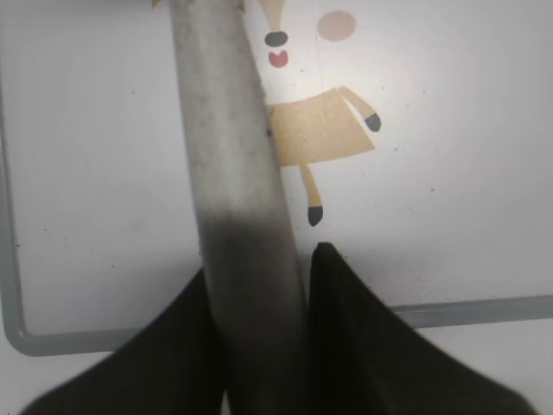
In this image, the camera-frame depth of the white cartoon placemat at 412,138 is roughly 15 centimetres.
